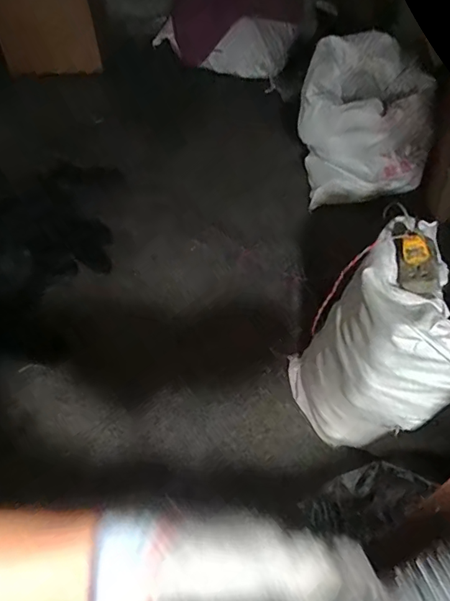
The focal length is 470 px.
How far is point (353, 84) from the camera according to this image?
161.8 centimetres

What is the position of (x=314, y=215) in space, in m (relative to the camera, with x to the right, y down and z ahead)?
(0.298, -0.284, 1.579)

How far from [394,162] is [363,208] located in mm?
198

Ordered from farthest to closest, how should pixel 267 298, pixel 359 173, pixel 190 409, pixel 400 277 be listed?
pixel 359 173
pixel 267 298
pixel 190 409
pixel 400 277

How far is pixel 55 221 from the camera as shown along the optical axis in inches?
54.46

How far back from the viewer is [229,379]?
113.6 cm

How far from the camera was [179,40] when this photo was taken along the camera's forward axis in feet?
7.827

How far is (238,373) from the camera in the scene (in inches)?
45.04

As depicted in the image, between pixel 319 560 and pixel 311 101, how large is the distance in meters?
1.469

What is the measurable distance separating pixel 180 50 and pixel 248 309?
1758 mm

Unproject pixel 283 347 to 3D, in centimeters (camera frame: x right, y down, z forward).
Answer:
(14.6, 11.7, 117.7)

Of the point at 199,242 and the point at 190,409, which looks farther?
the point at 199,242

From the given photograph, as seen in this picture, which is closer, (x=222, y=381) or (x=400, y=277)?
(x=400, y=277)

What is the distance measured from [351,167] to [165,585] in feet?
4.549

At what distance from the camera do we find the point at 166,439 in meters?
1.053

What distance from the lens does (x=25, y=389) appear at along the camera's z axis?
3.711 ft

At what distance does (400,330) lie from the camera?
2.333ft

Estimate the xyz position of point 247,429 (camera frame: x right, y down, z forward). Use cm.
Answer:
(5.1, 28.8, 105.5)

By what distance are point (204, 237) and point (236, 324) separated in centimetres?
42.5

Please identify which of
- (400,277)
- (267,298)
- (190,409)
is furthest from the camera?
(267,298)

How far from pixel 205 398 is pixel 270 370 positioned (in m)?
0.173

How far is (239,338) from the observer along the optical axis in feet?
3.877

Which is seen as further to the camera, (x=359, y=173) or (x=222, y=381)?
(x=359, y=173)
